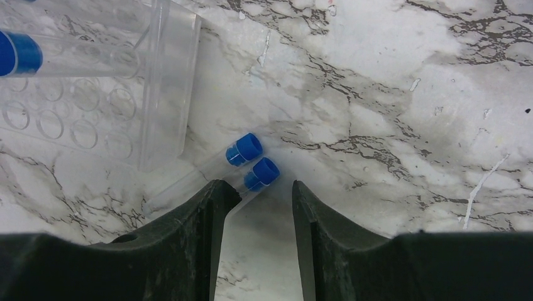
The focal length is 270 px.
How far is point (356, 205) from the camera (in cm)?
14.9
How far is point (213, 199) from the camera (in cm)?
11.3
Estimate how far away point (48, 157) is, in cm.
17.6
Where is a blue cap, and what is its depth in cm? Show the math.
Position in the image: (263, 174)
Edges: (247, 188), (274, 163)
Apparent span = √((274 - 247)² + (188 - 163)²) = 37 px
Real span ≈ 1.9 cm
Distance = focal length · real span / apparent span = 270 · 1.9 / 37 = 13.9 cm
